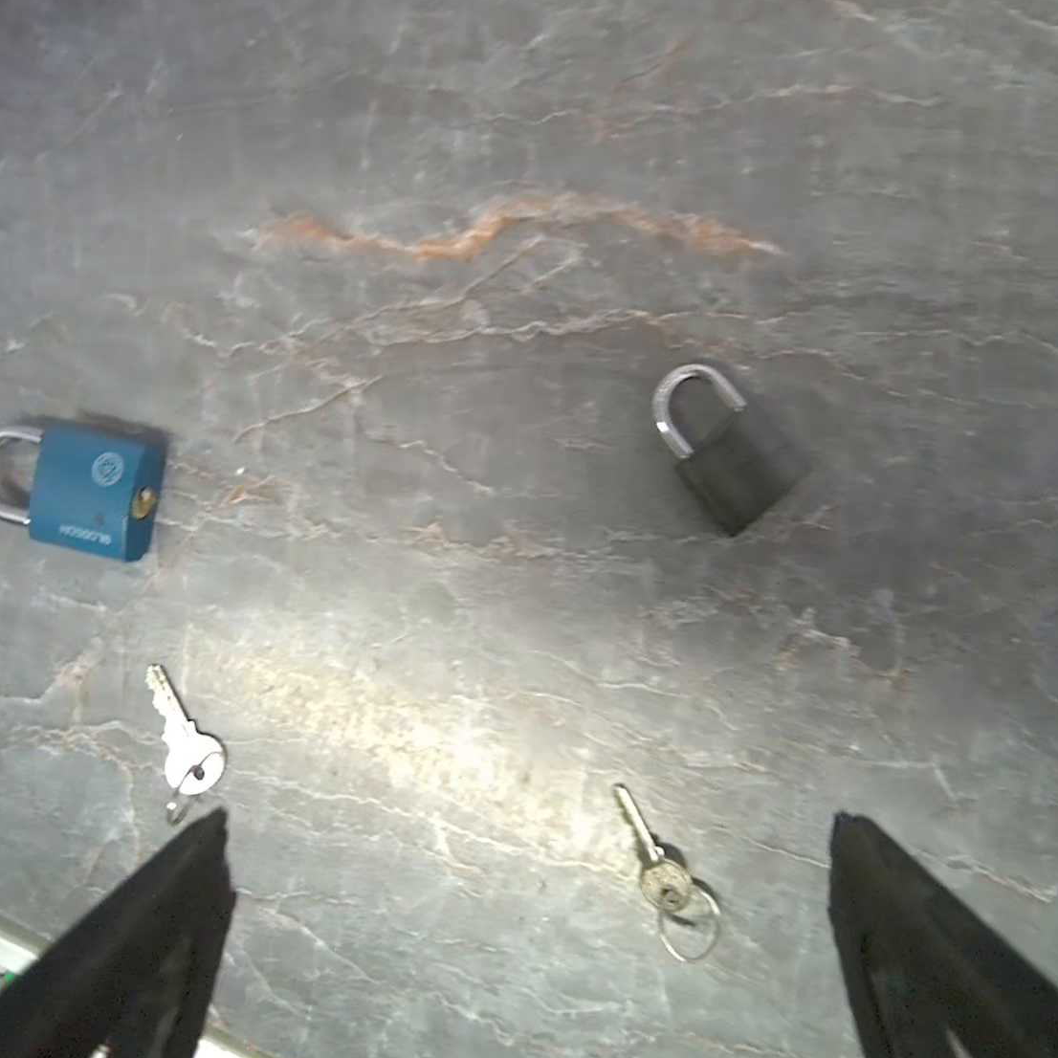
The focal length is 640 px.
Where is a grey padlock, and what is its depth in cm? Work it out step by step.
Location: (739, 473)
Edges: (664, 377), (770, 506)
Size in the image = sqrt((770 - 664)^2 + (506 - 377)^2) = 167 px
Actual size: about 5.1 cm
Distance = focal length * actual size / size in the image = 640 * 5.1 / 167 = 19.5 cm
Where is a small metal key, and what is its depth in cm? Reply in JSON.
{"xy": [663, 876], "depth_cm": 21.0}
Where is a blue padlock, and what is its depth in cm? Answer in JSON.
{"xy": [95, 490], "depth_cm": 21.0}
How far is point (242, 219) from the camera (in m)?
0.22
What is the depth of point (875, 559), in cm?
21.0
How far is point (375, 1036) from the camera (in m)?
0.21
